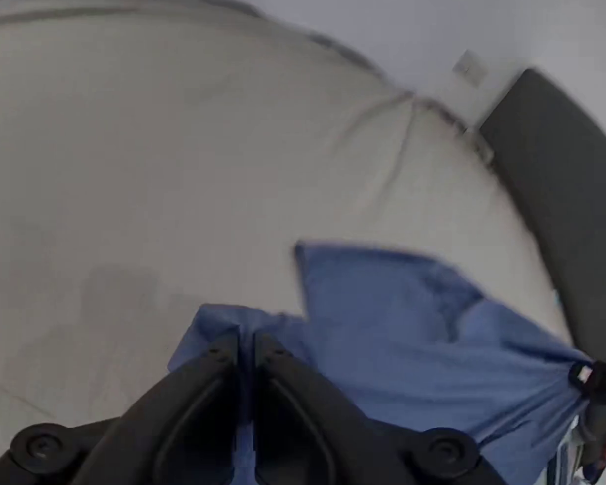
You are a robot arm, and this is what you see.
Which sits further from the lens, point (265, 163) or point (108, 403)? Tell me briefly. Answer: Of point (108, 403) and point (265, 163), the one with the larger depth is point (265, 163).
What's the distance between point (108, 403) and point (214, 304)? Report lengths in cm. Tell me briefly. Answer: The actual distance between point (108, 403) and point (214, 304) is close to 11 centimetres.
Next: point (450, 172) or point (49, 65), which is closer to the camera? Tell me briefly. Answer: Measured from the camera, the closer of point (450, 172) and point (49, 65) is point (49, 65).
Is point (277, 124) more distant from the camera than 90 centimetres? Yes or no? Answer: no
Determine whether point (357, 27) is positioned farther from the camera than point (214, 304). Yes or no? Answer: yes
